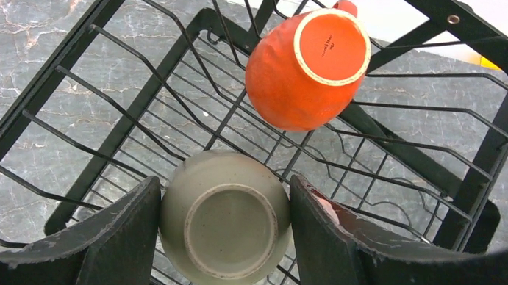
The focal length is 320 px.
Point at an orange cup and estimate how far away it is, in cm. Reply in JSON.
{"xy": [309, 58], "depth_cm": 14.6}
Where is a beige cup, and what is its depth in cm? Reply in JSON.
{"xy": [225, 231], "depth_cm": 12.3}
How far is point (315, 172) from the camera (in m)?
0.386
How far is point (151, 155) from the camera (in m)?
0.370
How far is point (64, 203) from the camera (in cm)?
30.5
